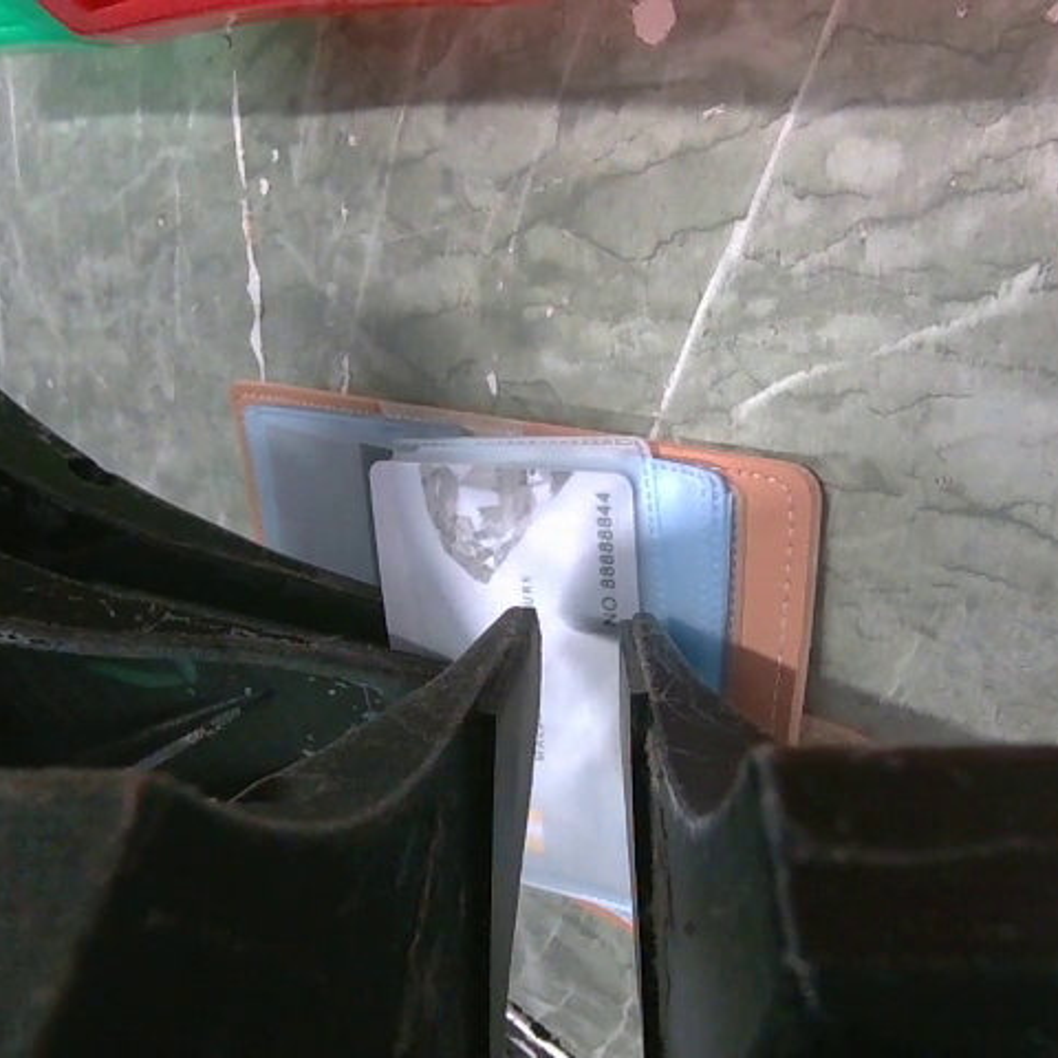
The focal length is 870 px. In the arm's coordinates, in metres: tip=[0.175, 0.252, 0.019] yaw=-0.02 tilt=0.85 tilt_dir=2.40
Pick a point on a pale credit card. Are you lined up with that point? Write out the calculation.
Pale credit card: at (477, 541)
Spot straight below the gripper: (608, 614)
Offset right in the picture: about -0.027 m
Offset up in the picture: about 0.007 m
Picture right, in the arm's axes = (cos(yaw), sin(yaw)) = (cos(-0.02), sin(-0.02)) = (1.000, -0.020)
Picture up, in the arm's axes = (-sin(yaw), cos(yaw)) = (0.020, 1.000)
Move = offset right * picture right + offset up * picture up = -0.027 * (1.000, -0.020) + 0.007 * (0.020, 1.000) = (-0.027, 0.008) m
Target = tip + move = (0.175, 0.252) + (-0.027, 0.008) = (0.148, 0.260) m
Distance to move = sqrt((-0.027)^2 + 0.008^2) = 0.028 m
Lined up (within 0.02 m)? 0.028 >= 0.02, so no
